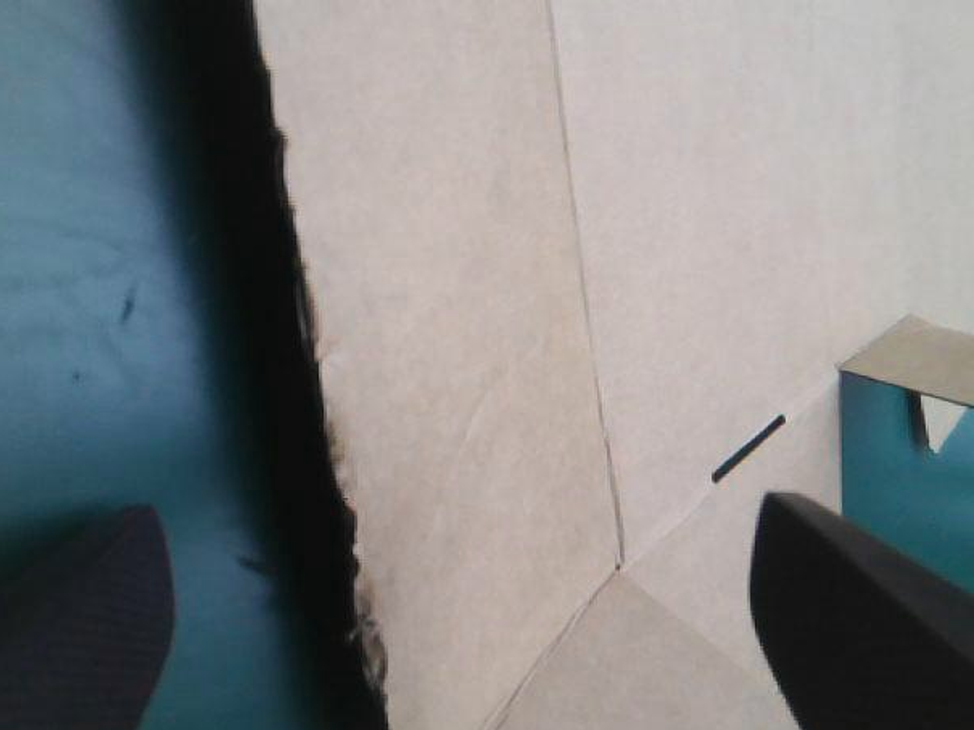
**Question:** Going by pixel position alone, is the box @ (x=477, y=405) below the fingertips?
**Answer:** no

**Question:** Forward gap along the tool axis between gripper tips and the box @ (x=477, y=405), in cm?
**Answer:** 6.0

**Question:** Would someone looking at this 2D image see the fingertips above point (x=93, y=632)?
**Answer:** yes

